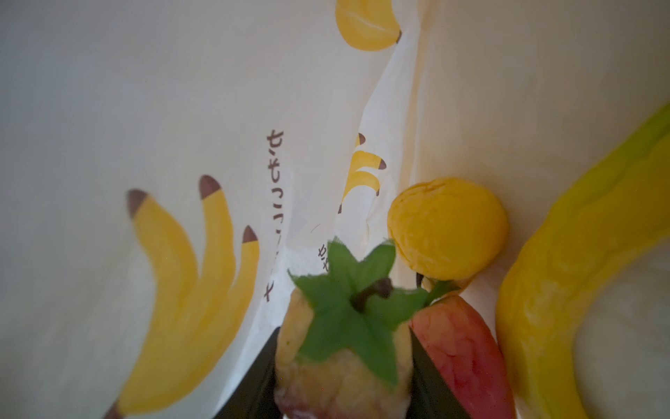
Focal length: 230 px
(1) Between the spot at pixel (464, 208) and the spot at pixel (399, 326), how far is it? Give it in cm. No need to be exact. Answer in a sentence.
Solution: The Euclidean distance from the spot at pixel (399, 326) to the spot at pixel (464, 208) measures 7 centimetres.
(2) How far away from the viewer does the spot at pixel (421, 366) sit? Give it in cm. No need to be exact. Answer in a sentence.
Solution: The camera sees the spot at pixel (421, 366) at a depth of 7 centimetres.
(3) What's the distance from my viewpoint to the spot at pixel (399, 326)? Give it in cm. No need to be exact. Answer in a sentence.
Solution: The distance from the camera to the spot at pixel (399, 326) is 7 centimetres.
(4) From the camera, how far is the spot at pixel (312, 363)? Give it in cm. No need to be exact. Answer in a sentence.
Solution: From where the picture was taken, the spot at pixel (312, 363) is about 6 centimetres away.
